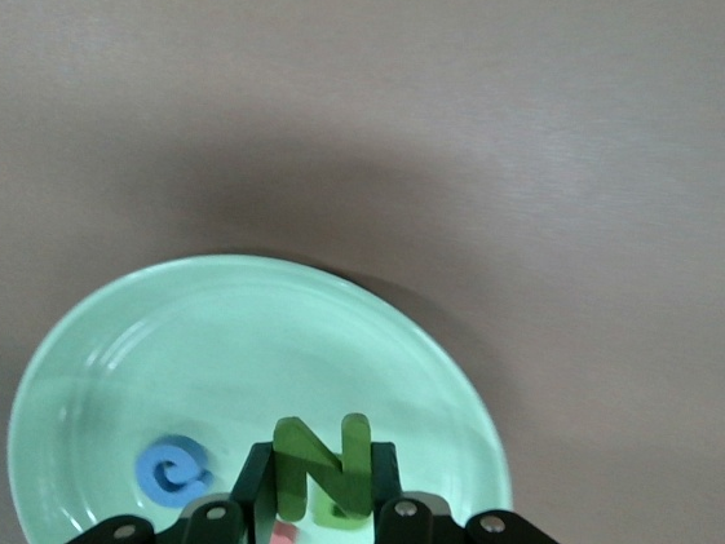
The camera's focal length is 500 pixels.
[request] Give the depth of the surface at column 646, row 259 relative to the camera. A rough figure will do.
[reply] 18 cm
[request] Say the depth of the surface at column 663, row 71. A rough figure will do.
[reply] 17 cm
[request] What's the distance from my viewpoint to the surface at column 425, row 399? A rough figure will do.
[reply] 19 cm
